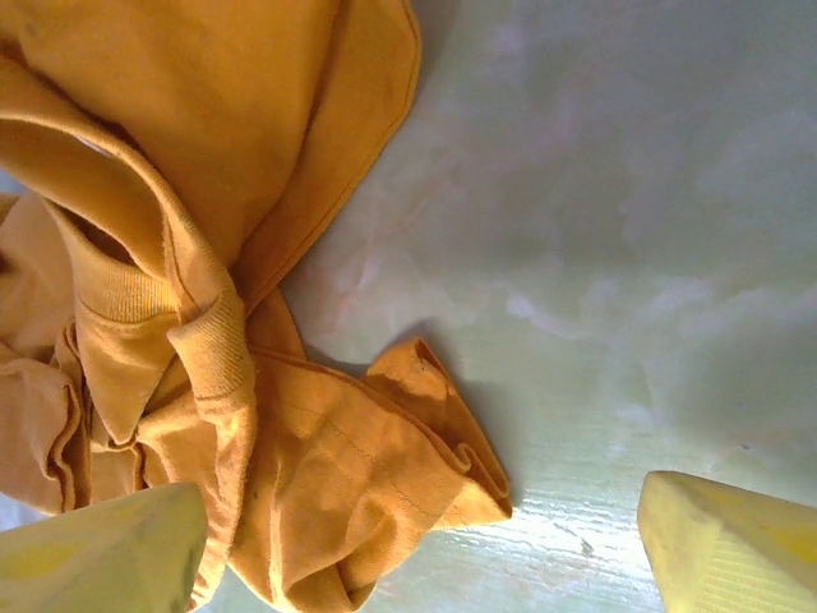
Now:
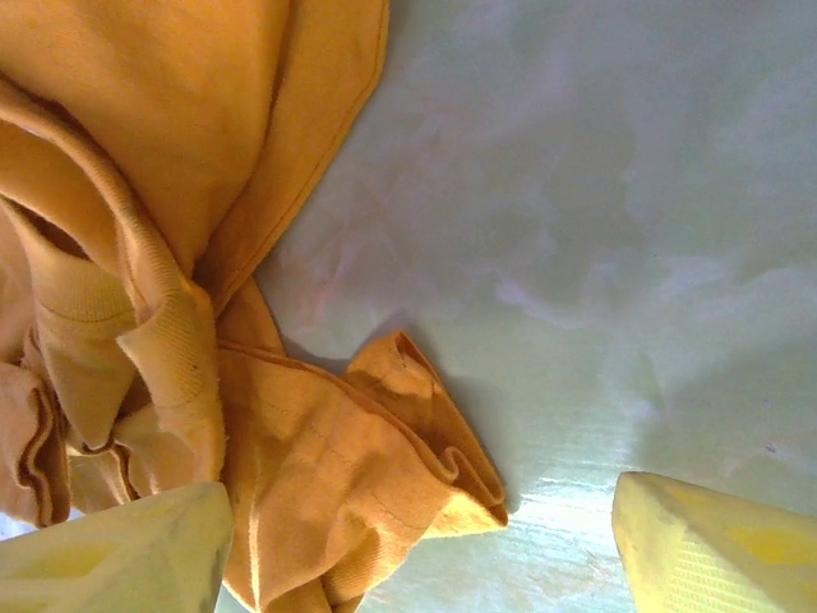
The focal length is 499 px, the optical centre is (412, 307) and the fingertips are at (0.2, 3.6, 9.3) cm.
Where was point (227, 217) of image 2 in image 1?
[257, 231]
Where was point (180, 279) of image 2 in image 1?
[229, 279]
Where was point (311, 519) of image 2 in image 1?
[332, 509]
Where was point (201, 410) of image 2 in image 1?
[242, 399]
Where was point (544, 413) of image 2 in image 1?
[547, 414]
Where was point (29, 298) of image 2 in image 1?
[67, 300]
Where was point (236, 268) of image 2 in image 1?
[265, 277]
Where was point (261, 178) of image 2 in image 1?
[292, 196]
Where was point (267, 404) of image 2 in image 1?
[288, 404]
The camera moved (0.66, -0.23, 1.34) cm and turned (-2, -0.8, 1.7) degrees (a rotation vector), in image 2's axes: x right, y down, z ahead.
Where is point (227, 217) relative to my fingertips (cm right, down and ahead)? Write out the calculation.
In image 1: (257, 231)
Lens distortion: small
Corrected for the turn = (257, 231) rotated by (2, 0.8, -1.7) degrees = (261, 218)
Parallax in x = 261 - 227 = 34 px
Pixels from centre = 261 - 412 = -151 px
Depth = (focal length × move right - pixels from centre × move ahead) / parallax = (499 × 0.66 - (-151) × 1.34) / 34 = (329.34 - (-202.34)) / 34 = 531.68 / 34 = 15.6 cm
Right of the camera = (x - centre x) × depth / focal length = (227 - 412) × 15.6 / 499 = -5.8 cm
Down from the camera = (y - centre y) × depth / focal length = (217 - 307) × 15.6 / 499 = -2.8 cm
From the fingertips = (right, down, depth) - fingertips = (-5.8, -2.8, 15.6) - (0.2, 3.6, 9.3) = (-6.0, -6.4, 6.3) cm
Between the fingers? no
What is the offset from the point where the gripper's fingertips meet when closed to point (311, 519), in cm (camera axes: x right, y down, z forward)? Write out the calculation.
In image 1: (332, 509)
Lens distortion: small
Corrected for the turn = (332, 509) rotated by (2, 0.8, -1.7) degrees = (346, 491)
Parallax in x = 346 - 311 = 35 px
Pixels from centre = 346 - 412 = -66 px
Depth = (focal length × move right - pixels from centre × move ahead) / parallax = (499 × 0.66 - (-66) × 1.34) / 35 = (329.34 - (-88.44)) / 35 = 417.78 / 35 = 11.9 cm
Right of the camera = (x - centre x) × depth / focal length = (311 - 412) × 11.9 / 499 = -2.4 cm
Down from the camera = (y - centre y) × depth / focal length = (519 - 307) × 11.9 / 499 = 5.1 cm
From the fingertips = (right, down, depth) - fingertips = (-2.4, 5.1, 11.9) - (0.2, 3.6, 9.3) = (-2.6, 1.5, 2.6) cm
Between the fingers? no
